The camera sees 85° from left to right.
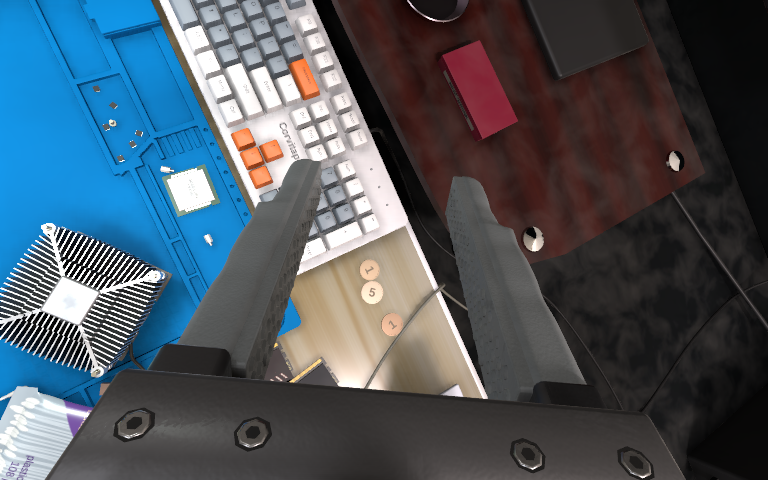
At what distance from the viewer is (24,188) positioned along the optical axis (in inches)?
13.30

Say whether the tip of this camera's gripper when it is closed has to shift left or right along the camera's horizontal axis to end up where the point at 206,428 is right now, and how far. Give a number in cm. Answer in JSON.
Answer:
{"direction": "left", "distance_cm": 2.4}

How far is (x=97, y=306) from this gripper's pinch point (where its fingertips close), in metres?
0.249

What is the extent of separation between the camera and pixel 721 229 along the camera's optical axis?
71.3 cm

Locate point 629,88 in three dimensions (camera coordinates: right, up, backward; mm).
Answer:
(276, 170, -471)

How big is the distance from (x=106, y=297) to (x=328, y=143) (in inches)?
8.54

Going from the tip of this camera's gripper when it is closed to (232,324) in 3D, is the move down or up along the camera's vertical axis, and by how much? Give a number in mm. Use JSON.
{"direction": "down", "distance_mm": 38}

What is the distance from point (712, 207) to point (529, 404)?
84.3 cm

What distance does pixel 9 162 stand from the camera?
336 millimetres

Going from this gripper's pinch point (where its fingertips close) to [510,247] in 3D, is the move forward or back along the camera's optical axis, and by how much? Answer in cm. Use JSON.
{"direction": "back", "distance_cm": 4.5}

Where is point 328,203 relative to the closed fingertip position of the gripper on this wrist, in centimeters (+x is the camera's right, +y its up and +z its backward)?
(-5.3, 1.4, -23.1)

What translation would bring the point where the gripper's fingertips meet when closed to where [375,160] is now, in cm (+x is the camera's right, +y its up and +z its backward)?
(-0.9, 5.7, -24.3)

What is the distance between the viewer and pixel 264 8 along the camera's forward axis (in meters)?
0.387

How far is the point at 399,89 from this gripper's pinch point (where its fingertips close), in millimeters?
247

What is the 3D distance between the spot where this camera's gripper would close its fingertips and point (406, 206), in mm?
374

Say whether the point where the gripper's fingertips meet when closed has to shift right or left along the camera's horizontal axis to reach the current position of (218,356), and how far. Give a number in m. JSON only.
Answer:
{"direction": "left", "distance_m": 0.030}

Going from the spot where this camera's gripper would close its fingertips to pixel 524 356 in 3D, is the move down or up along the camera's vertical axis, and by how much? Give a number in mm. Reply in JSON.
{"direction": "down", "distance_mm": 45}

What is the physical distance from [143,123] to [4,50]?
11.4 cm

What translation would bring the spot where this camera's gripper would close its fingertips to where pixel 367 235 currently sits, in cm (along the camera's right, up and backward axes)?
(-1.7, -1.7, -23.8)

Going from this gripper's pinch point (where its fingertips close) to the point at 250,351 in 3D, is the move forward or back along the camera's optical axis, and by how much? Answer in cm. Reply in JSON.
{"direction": "back", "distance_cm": 8.7}
